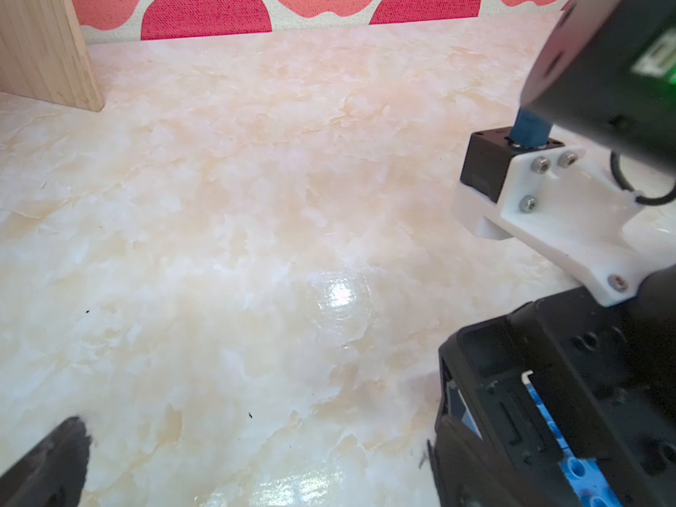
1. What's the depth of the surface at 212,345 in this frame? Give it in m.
0.245 meters
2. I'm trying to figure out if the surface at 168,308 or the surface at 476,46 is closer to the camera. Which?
the surface at 168,308
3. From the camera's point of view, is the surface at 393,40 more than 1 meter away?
no
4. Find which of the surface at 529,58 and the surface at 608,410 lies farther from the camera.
the surface at 529,58
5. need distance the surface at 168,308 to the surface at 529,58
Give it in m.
0.551 meters
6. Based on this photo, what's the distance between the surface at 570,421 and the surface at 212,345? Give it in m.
0.192 meters
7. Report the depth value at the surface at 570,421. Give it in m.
0.143 meters
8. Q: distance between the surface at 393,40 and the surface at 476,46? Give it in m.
0.115 meters
